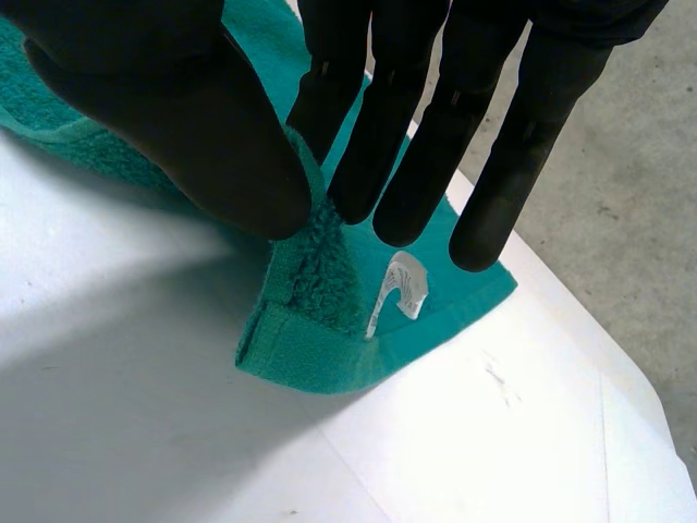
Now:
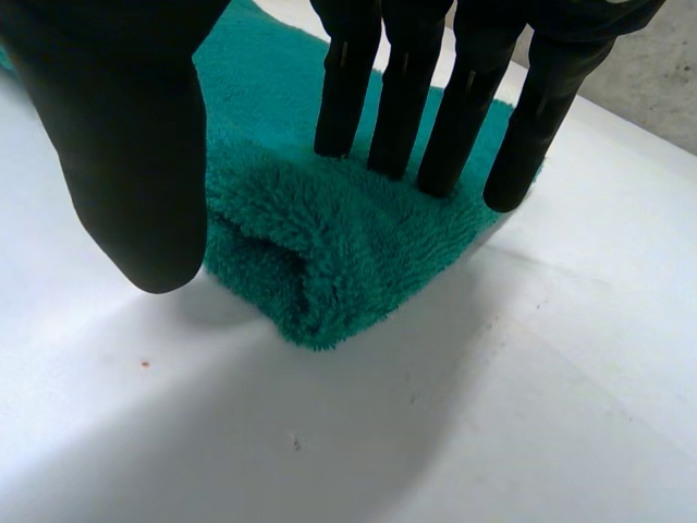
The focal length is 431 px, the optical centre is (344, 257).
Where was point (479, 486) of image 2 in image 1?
[53, 377]
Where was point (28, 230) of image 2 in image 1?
out of view
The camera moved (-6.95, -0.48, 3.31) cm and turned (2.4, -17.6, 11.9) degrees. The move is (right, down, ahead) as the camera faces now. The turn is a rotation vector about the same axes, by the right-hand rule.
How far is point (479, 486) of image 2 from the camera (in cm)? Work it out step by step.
Match in image 1: (53, 377)
Lens distortion: small
With the camera's turn undone = (53, 377) rotated by (-2.4, 17.6, -11.9) degrees = (241, 418)
Shift in x = 241 − 479 = -238 px
Pixels from centre = 241 − 344 = -103 px
Depth = (focal length × move right − pixels from centre × move ahead) / shift = (431 × (-6.95) − (-103) × 3.31) / (-238) = (-2995.45 − (-340.93)) / (-238) = -2654.52 / (-238) = 11.2 cm
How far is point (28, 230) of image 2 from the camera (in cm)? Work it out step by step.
Match in image 1: out of view, so can't triangulate
Depth ≈ 12.8 cm
